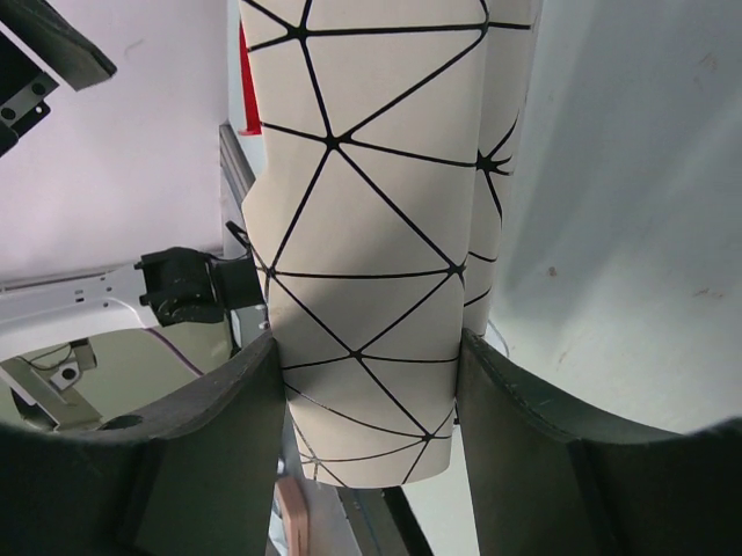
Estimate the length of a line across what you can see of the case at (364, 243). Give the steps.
True size: about 6.5 cm
Opposite edges: (253, 243), (497, 243)
Size in the image = 497 - 253 = 244 px
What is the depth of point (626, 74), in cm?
14.5
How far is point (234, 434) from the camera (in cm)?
8.5
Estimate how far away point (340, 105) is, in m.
0.091
